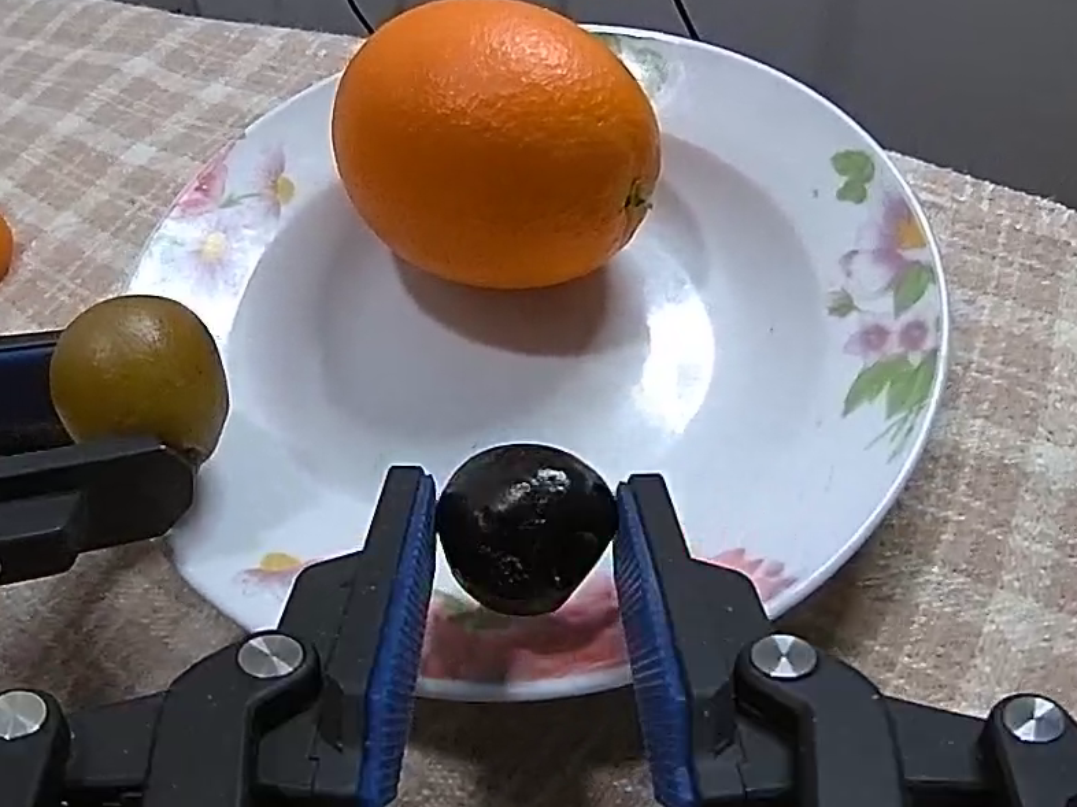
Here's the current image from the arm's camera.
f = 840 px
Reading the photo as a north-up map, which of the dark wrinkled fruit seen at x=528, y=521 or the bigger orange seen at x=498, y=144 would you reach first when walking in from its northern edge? the bigger orange
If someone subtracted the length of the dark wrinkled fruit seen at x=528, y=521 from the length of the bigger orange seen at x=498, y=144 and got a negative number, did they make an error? yes
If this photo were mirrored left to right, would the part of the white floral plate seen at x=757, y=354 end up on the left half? yes
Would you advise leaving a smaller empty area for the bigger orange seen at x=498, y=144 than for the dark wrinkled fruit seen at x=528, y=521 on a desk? no
